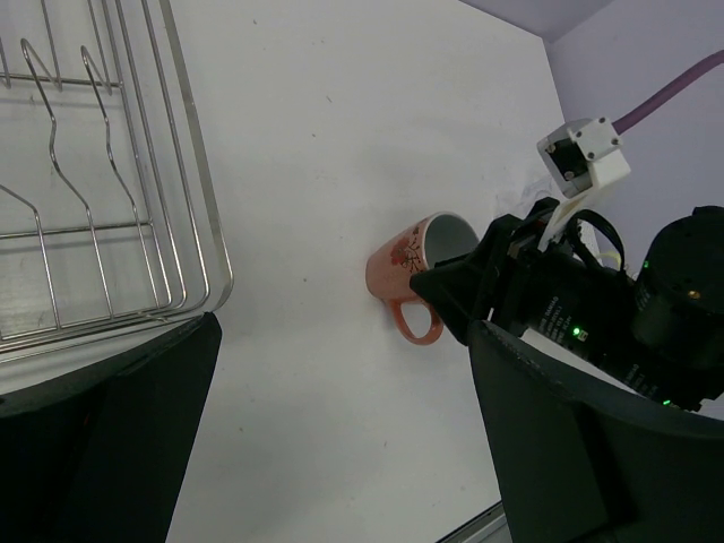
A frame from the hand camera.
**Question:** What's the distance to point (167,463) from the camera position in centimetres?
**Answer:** Around 11.3 centimeters

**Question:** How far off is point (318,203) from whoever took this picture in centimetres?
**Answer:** Around 44.8 centimeters

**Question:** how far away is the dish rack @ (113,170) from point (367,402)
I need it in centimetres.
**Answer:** Around 29.9 centimeters

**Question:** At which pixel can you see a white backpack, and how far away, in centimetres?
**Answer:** I can't spot any white backpack.

